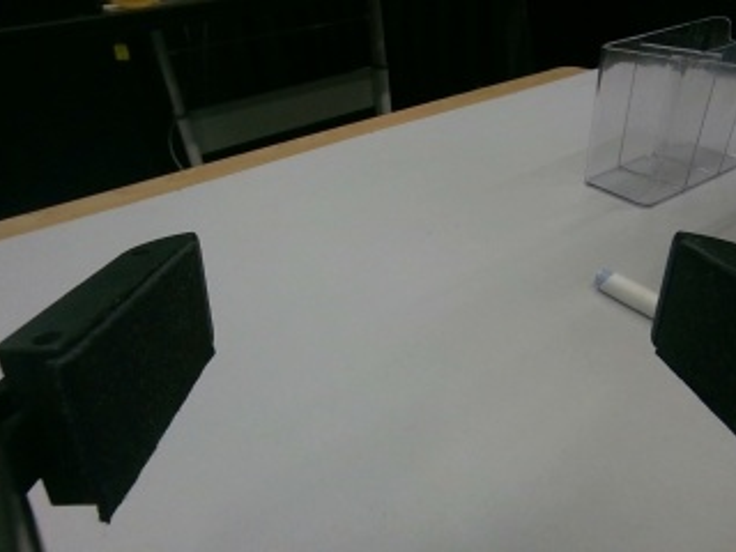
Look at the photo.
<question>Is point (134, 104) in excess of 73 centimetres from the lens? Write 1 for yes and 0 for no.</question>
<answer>1</answer>
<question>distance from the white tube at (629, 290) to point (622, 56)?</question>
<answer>16.9 centimetres</answer>
